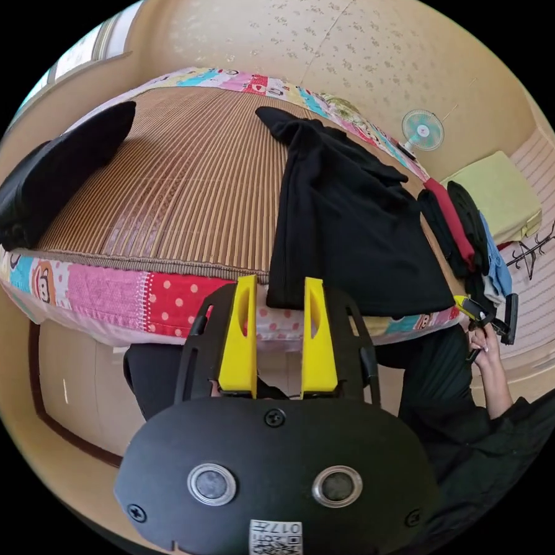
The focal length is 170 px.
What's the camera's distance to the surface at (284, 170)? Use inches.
I'd say 10.5 in.
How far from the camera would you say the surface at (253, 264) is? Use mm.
188 mm or so.
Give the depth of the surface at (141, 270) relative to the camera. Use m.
Around 0.152 m.
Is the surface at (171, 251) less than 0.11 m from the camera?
no
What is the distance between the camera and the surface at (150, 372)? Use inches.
The depth is 5.8 in.
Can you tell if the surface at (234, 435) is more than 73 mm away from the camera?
no
